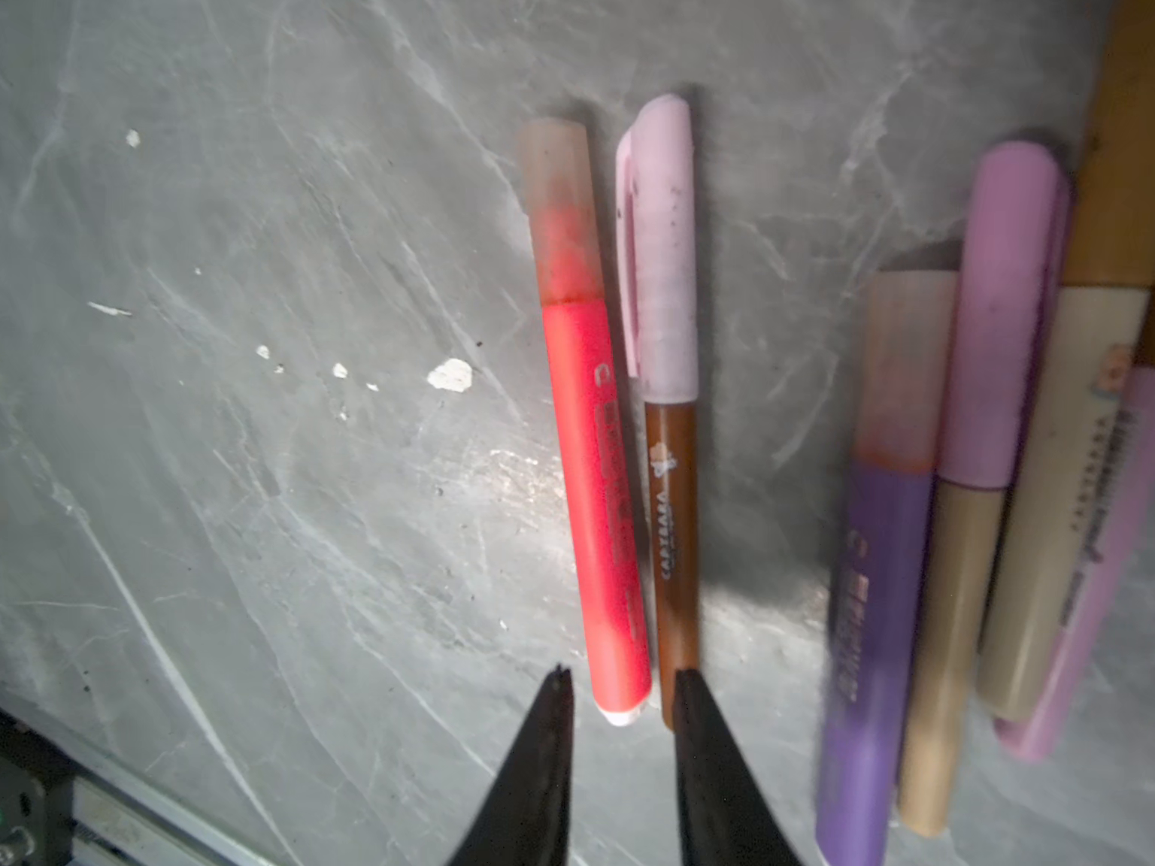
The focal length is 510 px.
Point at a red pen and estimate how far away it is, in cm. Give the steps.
Location: (589, 502)
Edge pixels: (549, 117), (624, 724)
Apparent size = √((624 − 549)² + (724 − 117)²) = 612 px
Actual size ≈ 13.5 cm
Depth = focal length × actual size ÷ apparent size = 510 × 13.5 ÷ 612 = 11.2 cm
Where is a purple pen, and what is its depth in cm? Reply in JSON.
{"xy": [871, 636], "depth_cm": 10.7}
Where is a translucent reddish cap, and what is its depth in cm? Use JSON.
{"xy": [559, 206], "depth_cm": 11.0}
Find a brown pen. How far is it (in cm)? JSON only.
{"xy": [672, 534], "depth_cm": 11.7}
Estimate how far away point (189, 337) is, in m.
0.158
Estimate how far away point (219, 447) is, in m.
0.163
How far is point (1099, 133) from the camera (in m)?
0.084
